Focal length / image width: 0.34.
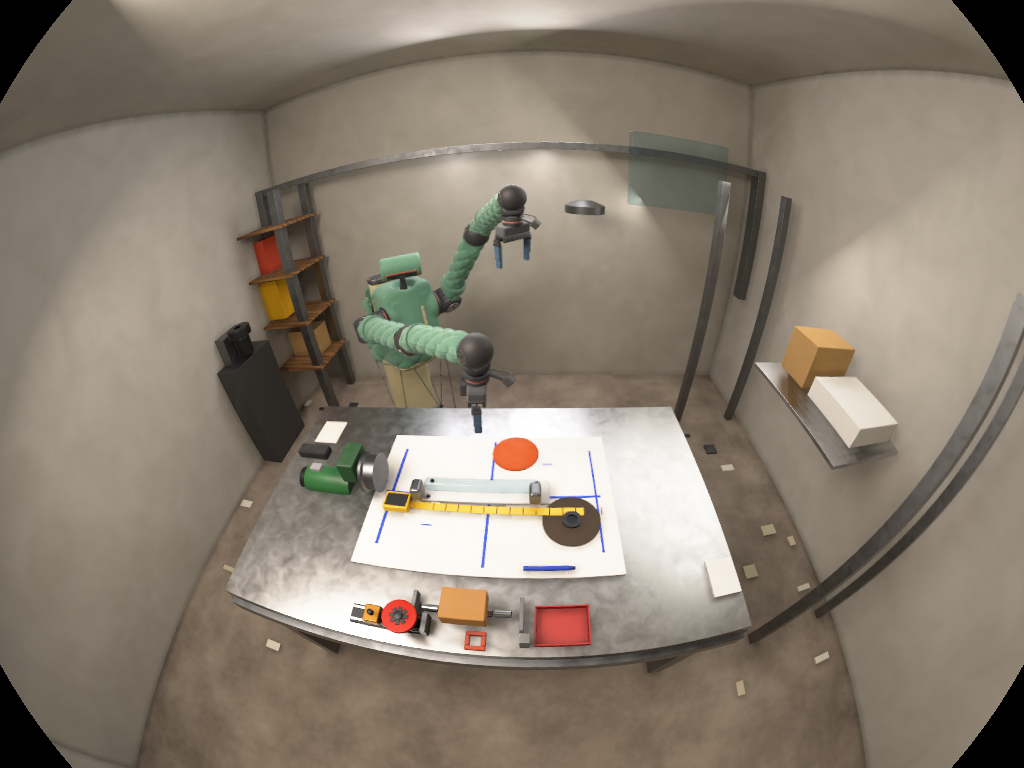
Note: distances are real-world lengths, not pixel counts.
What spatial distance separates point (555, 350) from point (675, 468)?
6.286ft

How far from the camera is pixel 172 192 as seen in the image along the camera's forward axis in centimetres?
119.5

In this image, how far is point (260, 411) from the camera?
210.0 centimetres

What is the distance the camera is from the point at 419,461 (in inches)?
51.29

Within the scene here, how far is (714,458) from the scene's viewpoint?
222.3 cm

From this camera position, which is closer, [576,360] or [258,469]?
[258,469]

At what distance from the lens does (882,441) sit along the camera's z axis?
0.89 m

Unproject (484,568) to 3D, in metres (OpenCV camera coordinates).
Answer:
(-0.081, 0.544, 0.938)

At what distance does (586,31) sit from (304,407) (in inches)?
143.27

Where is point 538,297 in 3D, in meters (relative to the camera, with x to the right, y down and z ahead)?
(0.212, -0.691, 2.749)

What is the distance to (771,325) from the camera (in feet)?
6.68

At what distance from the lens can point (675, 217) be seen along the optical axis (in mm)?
2283

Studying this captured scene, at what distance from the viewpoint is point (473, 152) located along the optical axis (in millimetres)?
2106

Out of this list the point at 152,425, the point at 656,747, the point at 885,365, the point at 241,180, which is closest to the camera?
the point at 656,747

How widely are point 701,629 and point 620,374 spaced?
101.64 inches

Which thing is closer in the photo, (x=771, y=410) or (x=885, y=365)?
(x=885, y=365)

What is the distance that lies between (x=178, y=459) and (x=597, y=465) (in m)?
2.39

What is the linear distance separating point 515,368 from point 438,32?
2682 millimetres

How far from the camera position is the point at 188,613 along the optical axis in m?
1.18

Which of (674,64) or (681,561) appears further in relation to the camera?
(674,64)

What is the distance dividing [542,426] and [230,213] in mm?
2621

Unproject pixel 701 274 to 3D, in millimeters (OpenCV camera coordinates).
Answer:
(1568, -906, 2526)

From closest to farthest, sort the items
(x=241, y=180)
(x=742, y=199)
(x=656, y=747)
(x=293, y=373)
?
(x=656, y=747)
(x=241, y=180)
(x=742, y=199)
(x=293, y=373)
